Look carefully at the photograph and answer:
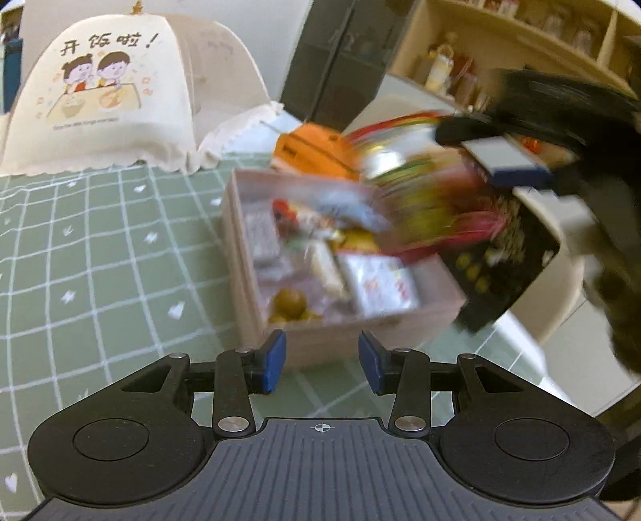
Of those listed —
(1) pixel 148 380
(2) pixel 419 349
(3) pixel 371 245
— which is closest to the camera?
(1) pixel 148 380

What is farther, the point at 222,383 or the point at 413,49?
the point at 413,49

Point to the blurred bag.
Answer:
(417, 176)

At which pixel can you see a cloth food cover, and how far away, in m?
[104,92], 0.305 m

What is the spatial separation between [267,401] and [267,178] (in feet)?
0.752

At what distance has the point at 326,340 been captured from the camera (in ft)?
0.706

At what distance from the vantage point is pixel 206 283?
0.881 feet

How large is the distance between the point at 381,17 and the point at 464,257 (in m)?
1.501

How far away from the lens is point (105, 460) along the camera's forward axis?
39mm

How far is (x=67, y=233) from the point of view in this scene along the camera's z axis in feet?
0.794

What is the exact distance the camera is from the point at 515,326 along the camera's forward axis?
386 millimetres

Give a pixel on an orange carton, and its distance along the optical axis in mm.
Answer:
(309, 148), 419 mm

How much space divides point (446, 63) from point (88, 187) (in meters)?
1.376

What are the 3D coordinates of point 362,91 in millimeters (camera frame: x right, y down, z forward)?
(216, -898, 1364)

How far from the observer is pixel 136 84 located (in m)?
0.326

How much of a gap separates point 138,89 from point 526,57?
4.781 ft

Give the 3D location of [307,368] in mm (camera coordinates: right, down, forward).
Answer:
(-11, 86, 241)

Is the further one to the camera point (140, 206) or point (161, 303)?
point (140, 206)

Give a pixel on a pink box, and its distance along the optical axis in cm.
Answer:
[252,282], 20.2 cm

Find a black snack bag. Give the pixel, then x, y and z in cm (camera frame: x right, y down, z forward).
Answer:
(501, 257), at (21.2, -0.9, 30.8)

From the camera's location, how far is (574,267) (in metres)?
0.485

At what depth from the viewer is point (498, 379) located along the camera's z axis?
0.243 feet
